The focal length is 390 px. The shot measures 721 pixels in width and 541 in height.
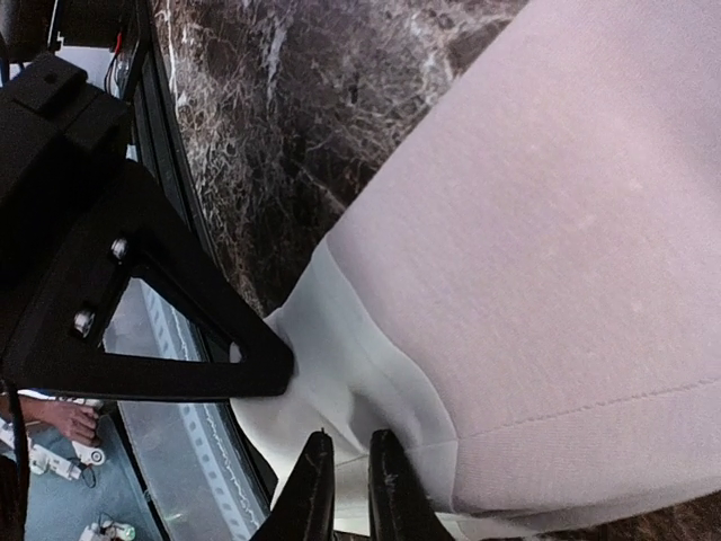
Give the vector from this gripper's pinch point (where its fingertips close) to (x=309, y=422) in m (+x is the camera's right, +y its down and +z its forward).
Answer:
(-0.013, -0.003, 0.024)

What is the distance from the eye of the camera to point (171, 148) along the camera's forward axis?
0.643 feet

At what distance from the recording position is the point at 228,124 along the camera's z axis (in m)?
0.143

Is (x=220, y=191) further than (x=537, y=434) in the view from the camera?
Yes

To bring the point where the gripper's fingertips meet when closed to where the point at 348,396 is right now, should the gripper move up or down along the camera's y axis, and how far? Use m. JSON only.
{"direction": "up", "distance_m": 0.018}

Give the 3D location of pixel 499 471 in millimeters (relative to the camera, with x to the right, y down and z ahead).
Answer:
(32, 43, 70)

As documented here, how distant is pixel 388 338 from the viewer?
9.0 cm

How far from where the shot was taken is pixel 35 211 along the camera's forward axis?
0.204ft

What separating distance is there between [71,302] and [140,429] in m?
0.416

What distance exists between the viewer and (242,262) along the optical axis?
0.143 metres

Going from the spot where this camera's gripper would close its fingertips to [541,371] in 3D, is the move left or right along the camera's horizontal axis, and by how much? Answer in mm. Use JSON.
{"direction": "right", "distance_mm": 34}

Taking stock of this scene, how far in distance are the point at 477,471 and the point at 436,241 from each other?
5.2 centimetres

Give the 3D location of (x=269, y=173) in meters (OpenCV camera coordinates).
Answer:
(-0.027, -0.033, 0.124)

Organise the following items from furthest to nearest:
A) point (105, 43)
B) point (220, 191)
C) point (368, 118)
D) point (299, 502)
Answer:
point (105, 43) > point (220, 191) > point (368, 118) > point (299, 502)

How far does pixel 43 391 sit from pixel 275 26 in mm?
130

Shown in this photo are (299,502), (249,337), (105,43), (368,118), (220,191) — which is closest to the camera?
(299,502)

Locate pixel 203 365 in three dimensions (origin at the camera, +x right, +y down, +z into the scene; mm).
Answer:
(-40, 26, 97)

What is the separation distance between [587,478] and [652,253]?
43mm

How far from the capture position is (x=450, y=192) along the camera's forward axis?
0.244 feet

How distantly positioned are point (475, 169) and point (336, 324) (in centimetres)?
5.6

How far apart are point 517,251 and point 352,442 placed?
0.072m

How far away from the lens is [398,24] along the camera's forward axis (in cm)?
7.9

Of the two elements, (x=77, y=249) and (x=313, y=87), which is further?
(x=313, y=87)

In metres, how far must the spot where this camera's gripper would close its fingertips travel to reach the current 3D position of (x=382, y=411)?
0.018

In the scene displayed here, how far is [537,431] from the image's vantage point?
6.4 cm

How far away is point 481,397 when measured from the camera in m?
0.073

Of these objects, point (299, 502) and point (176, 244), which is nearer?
point (299, 502)
